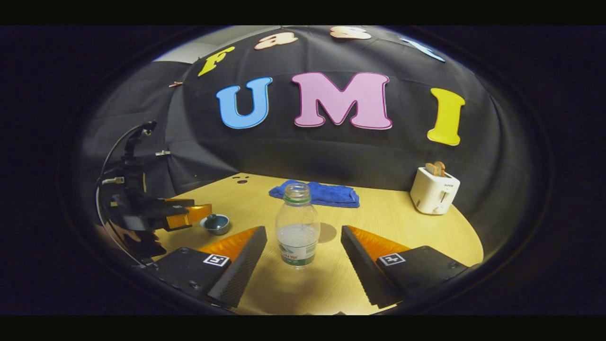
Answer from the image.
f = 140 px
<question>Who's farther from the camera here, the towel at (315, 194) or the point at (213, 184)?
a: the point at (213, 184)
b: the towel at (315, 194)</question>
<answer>a</answer>
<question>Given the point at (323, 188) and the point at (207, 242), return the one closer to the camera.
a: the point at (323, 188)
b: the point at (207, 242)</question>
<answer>b</answer>
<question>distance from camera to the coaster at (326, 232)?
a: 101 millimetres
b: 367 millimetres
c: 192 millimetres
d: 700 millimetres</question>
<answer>b</answer>
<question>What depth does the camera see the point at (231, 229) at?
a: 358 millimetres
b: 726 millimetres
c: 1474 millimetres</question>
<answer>a</answer>
